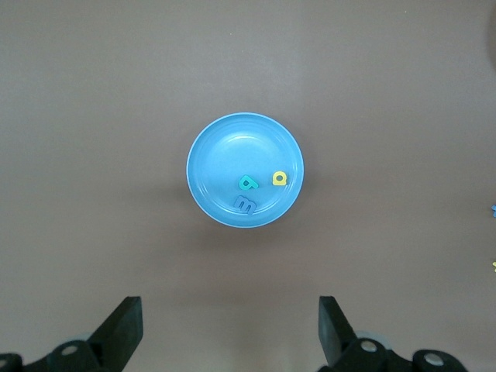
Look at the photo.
Question: how much the gripper must go left-right, up-down and front-back for touching the blue plate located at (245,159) (inches)? Just the number. Use signs: + is right and up and forward.
Answer: (0.0, 3.3, 14.6)

